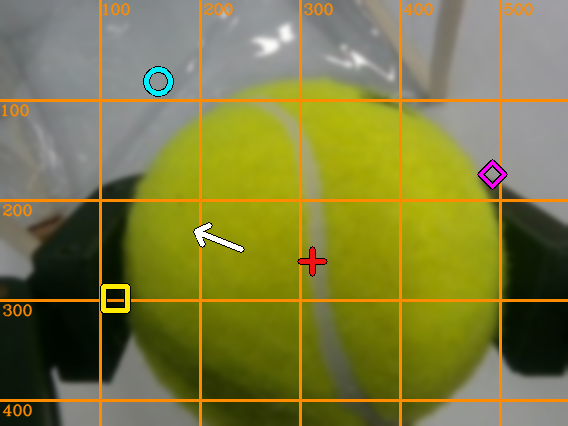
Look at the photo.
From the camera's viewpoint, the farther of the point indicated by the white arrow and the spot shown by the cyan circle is the spot shown by the cyan circle.
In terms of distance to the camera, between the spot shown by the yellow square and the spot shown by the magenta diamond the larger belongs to the spot shown by the magenta diamond.
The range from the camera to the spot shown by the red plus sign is 1.7 inches.
